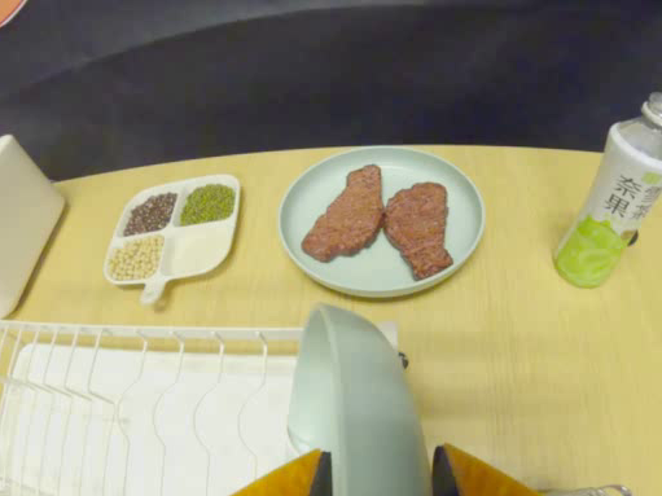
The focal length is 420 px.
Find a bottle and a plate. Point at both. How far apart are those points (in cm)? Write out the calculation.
Bottle: pixel (639, 167), depth ~ 23.9 cm
Plate: pixel (368, 275), depth ~ 39.4 cm
Offset across the image ~ 20.9 cm
Depth offset = 39.4 - 23.9 = 15.5 cm
Total distance = sqrt(offset across the image**2 + depth offset**2) = sqrt(20.9**2 + 15.5**2) = 26.0 cm
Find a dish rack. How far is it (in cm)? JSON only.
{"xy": [121, 417], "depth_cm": 30.2}
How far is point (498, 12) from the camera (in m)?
0.413
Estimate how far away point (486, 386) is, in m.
0.326
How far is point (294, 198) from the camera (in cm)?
44.2
